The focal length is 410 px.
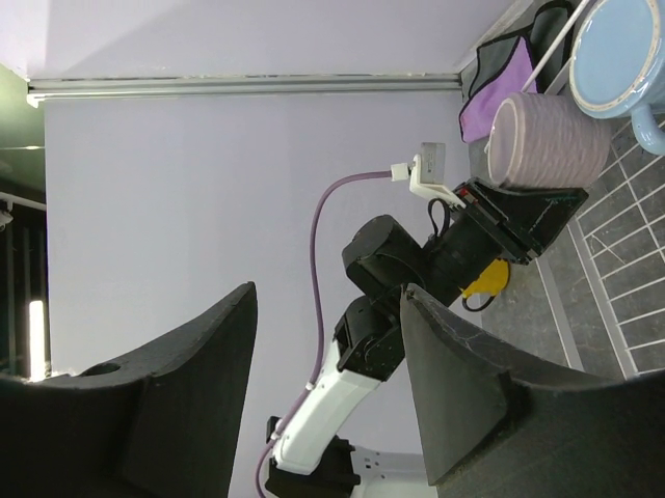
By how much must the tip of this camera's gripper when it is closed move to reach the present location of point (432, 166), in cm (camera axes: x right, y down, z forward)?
(10.1, -9.9, 25.0)

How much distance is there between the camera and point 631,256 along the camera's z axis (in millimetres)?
467

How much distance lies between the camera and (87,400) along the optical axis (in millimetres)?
46

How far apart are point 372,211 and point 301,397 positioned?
523 millimetres

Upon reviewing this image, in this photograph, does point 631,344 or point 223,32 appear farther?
point 223,32

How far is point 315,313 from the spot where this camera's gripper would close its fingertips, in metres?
0.78

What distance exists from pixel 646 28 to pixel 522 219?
173 millimetres

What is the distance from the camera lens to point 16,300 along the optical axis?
2.41m

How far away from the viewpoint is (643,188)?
1.463 ft

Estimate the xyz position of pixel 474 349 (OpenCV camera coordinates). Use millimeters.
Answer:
(30, 21, 87)

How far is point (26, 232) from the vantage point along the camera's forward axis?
2.50 m

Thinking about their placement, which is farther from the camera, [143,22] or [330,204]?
[330,204]

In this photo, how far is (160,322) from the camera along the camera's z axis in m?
0.88

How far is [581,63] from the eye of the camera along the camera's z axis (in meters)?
0.35

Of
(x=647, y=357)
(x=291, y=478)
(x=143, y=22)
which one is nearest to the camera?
(x=647, y=357)

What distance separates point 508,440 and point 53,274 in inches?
40.18

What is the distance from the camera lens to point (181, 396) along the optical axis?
0.241 ft

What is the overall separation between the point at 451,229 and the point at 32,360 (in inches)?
116.66

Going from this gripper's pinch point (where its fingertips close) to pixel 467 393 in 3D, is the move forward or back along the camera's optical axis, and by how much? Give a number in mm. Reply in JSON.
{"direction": "back", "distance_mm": 71}

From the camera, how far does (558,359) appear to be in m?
0.61

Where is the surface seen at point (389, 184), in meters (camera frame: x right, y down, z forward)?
(0.132, -0.154, 0.943)

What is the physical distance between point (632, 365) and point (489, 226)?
10.66 inches

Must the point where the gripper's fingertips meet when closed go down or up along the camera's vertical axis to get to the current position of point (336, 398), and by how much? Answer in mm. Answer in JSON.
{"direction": "down", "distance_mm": 153}

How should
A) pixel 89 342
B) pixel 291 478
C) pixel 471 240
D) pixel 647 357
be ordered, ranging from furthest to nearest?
pixel 89 342 > pixel 291 478 > pixel 647 357 > pixel 471 240

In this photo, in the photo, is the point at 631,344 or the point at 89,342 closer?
the point at 631,344

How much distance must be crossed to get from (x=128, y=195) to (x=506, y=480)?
96.2 cm

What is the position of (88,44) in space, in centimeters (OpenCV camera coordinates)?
(-46.3, -39.2, 76.2)
